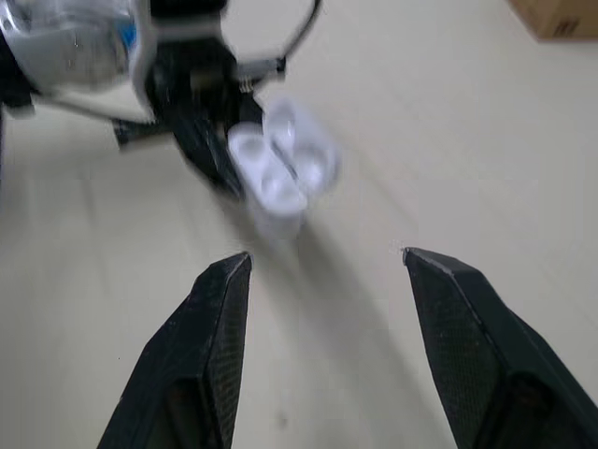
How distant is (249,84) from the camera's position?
21.1 centimetres

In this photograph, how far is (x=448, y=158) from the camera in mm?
338

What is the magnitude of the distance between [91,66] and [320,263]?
8.31 inches

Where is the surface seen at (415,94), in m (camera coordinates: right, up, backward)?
(0.122, 0.140, -0.385)

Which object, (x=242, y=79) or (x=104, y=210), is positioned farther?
(x=104, y=210)

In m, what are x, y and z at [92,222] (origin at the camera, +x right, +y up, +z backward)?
(-0.162, 0.004, -0.281)

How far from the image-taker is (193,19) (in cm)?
18.7

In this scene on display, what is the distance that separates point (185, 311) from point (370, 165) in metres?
0.280

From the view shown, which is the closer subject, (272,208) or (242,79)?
(272,208)

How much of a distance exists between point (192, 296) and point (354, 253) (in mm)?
212

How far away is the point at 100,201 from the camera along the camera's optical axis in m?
0.291

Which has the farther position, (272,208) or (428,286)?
(272,208)

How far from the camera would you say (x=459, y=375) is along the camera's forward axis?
0.232 feet

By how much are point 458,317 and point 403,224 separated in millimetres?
230

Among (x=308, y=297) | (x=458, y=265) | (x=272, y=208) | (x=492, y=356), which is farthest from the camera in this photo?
(x=308, y=297)

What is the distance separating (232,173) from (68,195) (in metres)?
0.199

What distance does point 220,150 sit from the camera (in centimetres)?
17.5

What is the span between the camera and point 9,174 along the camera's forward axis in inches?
11.82

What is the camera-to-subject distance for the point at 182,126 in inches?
7.46

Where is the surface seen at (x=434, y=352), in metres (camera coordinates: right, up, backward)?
(0.031, -0.029, -0.083)

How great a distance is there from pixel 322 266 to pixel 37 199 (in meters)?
0.234

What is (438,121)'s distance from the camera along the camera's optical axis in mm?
365

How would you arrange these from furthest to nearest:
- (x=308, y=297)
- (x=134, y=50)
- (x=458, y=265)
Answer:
(x=308, y=297) → (x=134, y=50) → (x=458, y=265)
